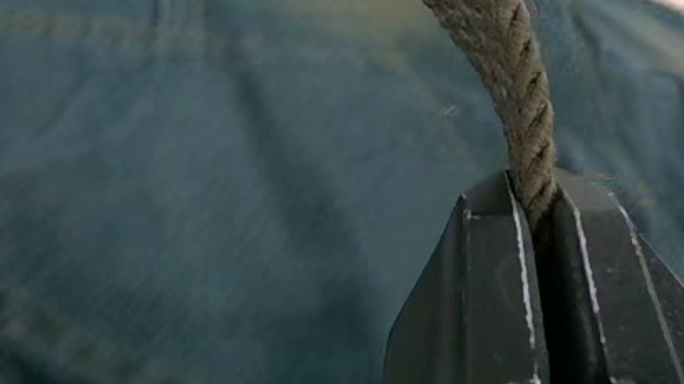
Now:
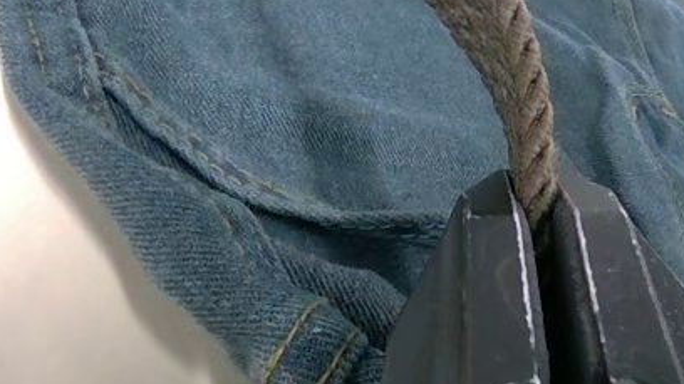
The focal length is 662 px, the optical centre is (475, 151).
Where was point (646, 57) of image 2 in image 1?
[617, 138]
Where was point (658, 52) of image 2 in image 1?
[630, 127]
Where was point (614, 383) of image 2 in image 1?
on the gripper
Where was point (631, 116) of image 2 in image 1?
hidden
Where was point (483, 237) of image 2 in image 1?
on the gripper
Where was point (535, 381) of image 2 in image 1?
on the gripper
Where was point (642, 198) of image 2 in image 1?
hidden
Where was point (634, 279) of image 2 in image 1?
on the gripper
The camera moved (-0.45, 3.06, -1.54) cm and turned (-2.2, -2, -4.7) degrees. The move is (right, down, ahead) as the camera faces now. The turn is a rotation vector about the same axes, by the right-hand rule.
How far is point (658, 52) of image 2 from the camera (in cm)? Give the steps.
Match in image 1: (630, 127)
Lens distortion: small
With the camera's turn undone = (630, 127) rotated by (2.2, 2, 4.7) degrees = (657, 115)
Disparity in y = 115 - 52 = 63 px
Pixels from centre = 115 - 151 = -36 px
Depth = (focal length × move down - pixels from centre × move ahead) / disparity = (662 × 3.06 - (-36) × (-1.54)) / 63 = (2025.72 - 55.44) / 63 = 1970.28 / 63 = 31.3 cm
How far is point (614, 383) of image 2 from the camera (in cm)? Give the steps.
Match in image 1: it moves with the camera, so can't triangulate
Estimated depth ≈ 5.9 cm
